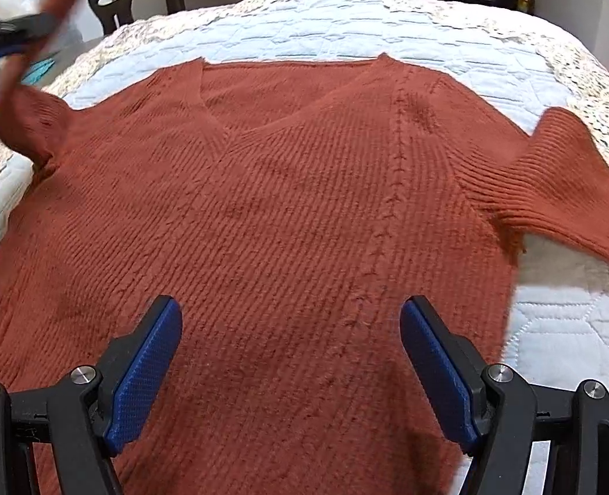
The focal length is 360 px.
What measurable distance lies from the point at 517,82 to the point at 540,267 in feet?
0.638

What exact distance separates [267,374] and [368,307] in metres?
0.049

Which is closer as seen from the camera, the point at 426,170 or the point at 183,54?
the point at 426,170

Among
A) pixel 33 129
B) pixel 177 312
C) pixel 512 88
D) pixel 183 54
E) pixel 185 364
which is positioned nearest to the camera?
pixel 177 312

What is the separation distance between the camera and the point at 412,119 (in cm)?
22.1

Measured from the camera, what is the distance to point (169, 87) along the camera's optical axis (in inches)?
11.69

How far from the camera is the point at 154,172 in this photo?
22.3cm

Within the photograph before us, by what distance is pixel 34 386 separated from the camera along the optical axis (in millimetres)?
134

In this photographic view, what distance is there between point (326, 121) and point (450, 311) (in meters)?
0.150

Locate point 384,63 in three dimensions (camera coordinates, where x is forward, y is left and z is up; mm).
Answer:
(266, -69, 152)

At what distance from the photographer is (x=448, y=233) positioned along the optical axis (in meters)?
0.160

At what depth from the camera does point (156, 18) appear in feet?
1.810

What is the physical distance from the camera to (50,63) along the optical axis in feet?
1.798

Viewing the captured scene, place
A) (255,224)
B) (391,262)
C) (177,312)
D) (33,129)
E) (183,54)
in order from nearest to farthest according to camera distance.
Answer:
(177,312) < (391,262) < (255,224) < (33,129) < (183,54)

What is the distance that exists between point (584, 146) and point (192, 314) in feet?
0.730

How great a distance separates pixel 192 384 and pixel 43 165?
240mm

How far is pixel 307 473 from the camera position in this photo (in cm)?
11.2

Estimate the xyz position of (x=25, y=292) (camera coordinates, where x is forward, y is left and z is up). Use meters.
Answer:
(0.172, 0.172, -0.033)

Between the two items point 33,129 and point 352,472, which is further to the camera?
point 33,129

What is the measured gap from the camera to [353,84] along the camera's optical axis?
256 millimetres

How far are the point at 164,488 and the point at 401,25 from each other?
0.452 metres

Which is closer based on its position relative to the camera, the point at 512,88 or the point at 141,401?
the point at 141,401

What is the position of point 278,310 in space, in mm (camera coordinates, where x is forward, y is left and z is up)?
(148, 10, -27)
